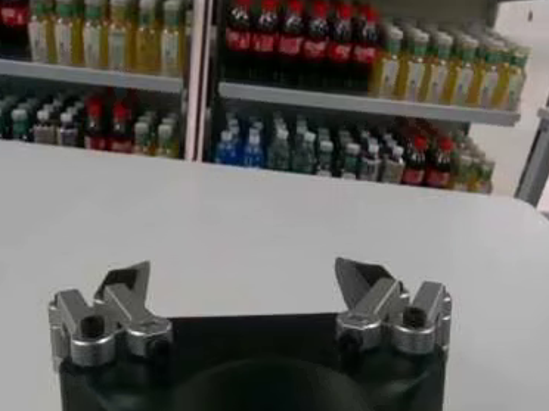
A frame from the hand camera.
what is the distance from camera to the point at x=300, y=148 minus the distance to the point at x=254, y=295
=> 1.06m
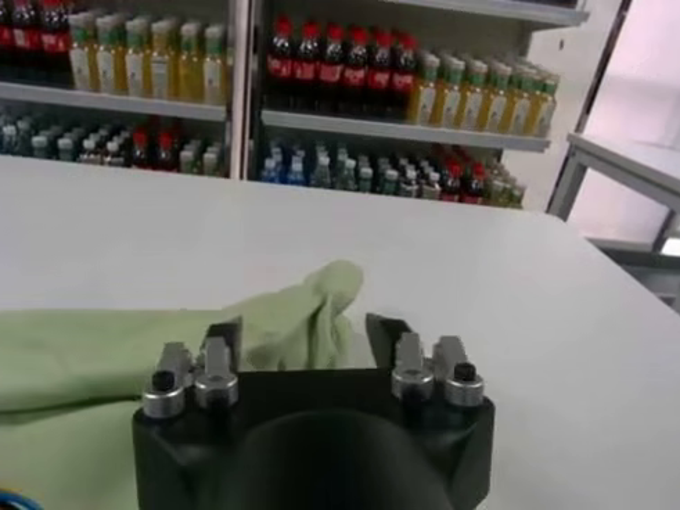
what is the distance from camera to the point at x=341, y=54 minus the distance to the point at x=65, y=421
=> 1.06m
